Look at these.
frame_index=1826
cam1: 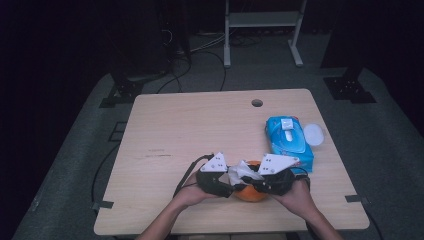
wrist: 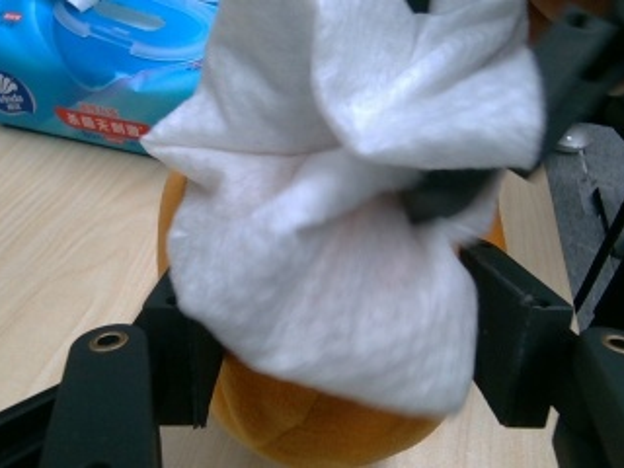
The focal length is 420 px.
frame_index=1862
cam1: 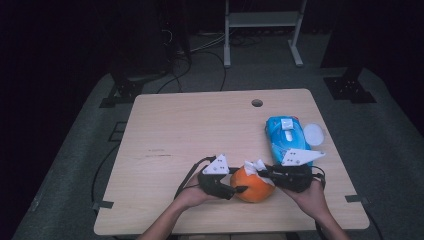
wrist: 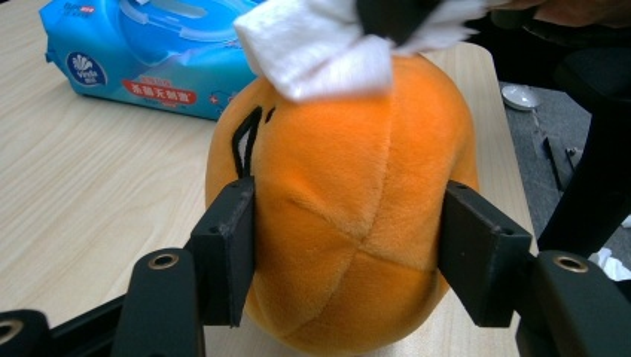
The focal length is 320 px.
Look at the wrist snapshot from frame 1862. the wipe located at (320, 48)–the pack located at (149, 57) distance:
7.2 inches
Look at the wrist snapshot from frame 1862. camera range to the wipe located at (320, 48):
3.8 inches
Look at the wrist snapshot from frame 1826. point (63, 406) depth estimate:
2.0 inches
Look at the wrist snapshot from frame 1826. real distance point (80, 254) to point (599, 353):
8.7 inches
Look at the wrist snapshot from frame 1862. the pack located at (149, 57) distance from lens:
9.0 inches
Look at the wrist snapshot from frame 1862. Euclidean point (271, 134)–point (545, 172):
54.4 inches
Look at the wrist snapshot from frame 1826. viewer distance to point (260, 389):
3.3 inches
